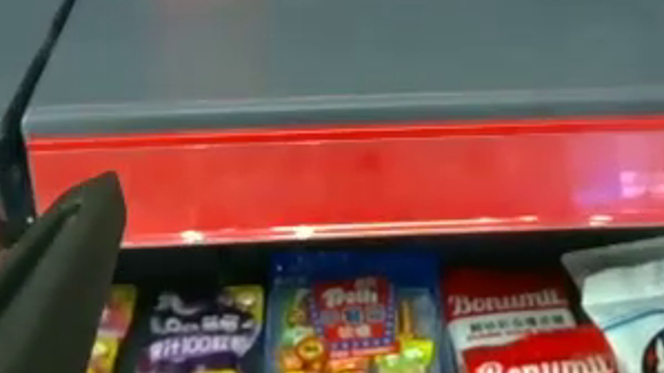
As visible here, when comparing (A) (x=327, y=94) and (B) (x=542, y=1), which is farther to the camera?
(B) (x=542, y=1)

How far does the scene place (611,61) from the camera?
0.900 ft

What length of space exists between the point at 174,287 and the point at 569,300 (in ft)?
1.221

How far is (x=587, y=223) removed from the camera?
0.856ft

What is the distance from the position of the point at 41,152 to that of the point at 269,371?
38.7 centimetres

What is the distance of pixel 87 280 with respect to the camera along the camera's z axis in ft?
0.371

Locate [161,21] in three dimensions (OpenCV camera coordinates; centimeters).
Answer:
(-7.1, -6.8, 31.0)

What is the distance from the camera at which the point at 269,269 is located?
2.239 ft

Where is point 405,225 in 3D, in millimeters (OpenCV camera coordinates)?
(26, 14, 262)

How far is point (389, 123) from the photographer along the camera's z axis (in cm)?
25.5

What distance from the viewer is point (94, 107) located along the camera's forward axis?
0.259 meters

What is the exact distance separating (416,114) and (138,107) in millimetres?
96

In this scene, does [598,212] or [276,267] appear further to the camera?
[276,267]

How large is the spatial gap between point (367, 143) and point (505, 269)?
0.507 m

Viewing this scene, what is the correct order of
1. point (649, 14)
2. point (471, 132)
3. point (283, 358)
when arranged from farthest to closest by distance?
point (283, 358), point (649, 14), point (471, 132)

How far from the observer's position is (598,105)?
0.834ft

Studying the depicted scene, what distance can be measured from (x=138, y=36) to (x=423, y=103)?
0.122 m

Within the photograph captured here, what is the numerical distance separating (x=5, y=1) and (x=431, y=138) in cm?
20.5

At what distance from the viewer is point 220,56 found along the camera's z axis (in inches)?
11.20

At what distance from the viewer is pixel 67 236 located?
4.37 inches

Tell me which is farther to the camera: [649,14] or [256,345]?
[256,345]

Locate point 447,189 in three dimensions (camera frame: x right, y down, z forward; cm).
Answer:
(4.1, 0.1, 25.9)

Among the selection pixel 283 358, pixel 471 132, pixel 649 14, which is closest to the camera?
pixel 471 132
